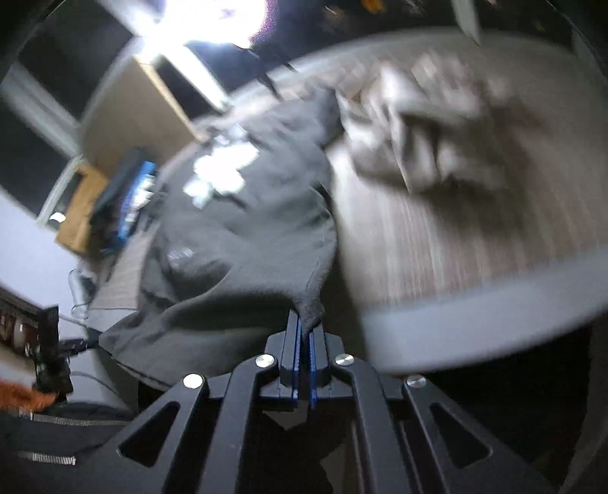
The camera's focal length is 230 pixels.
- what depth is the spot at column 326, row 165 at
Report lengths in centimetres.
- 31.3 cm.
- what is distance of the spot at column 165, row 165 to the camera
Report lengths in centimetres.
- 72.0 cm.
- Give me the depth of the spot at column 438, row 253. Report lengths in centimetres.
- 20.0 cm.
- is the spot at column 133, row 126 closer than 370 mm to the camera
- No.
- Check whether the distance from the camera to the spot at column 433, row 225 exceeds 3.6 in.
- Yes.
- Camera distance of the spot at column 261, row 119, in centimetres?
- 47.2 cm.
